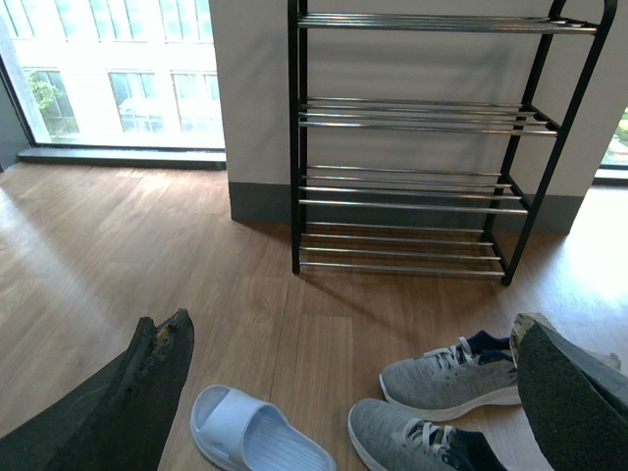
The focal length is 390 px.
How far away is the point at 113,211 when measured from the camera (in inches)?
45.35

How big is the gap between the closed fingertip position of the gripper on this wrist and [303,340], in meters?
0.659

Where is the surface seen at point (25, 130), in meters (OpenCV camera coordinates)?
(-1.029, -0.393, 1.383)

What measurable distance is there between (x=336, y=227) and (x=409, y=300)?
33.4 cm

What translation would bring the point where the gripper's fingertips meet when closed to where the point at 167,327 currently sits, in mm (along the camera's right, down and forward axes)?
(-42, -2, -14)

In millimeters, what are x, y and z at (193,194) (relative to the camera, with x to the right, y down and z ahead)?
(-378, -147, 1236)

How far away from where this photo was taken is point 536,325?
0.088 meters

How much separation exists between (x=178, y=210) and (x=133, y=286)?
34.1 cm

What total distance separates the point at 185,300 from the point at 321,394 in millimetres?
360

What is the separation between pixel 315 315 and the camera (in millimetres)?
793

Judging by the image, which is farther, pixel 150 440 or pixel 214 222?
pixel 214 222

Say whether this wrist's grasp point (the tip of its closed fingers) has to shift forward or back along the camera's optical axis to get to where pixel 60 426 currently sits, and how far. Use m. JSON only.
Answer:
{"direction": "back", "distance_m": 0.041}

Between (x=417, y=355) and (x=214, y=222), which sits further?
(x=214, y=222)

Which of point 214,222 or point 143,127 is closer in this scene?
point 214,222

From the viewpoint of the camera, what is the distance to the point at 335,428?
0.595 metres

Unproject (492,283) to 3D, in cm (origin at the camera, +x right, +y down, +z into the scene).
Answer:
(40.0, 9.4, 87.5)

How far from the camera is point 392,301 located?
2.718 feet

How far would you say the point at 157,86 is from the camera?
1.376 metres

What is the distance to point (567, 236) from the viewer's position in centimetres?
102.5

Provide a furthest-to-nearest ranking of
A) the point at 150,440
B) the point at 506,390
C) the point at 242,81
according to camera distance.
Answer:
the point at 242,81
the point at 506,390
the point at 150,440

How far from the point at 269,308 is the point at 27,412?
1.410 feet

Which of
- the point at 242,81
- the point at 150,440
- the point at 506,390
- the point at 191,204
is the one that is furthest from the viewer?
the point at 191,204

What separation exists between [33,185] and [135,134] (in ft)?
1.264

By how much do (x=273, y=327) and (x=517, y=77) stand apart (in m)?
0.726

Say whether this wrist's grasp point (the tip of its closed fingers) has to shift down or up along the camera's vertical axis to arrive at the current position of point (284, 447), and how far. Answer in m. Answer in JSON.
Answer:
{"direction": "down", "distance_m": 0.261}

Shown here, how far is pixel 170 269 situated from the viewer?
0.920m

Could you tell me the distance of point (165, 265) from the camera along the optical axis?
3.058 feet
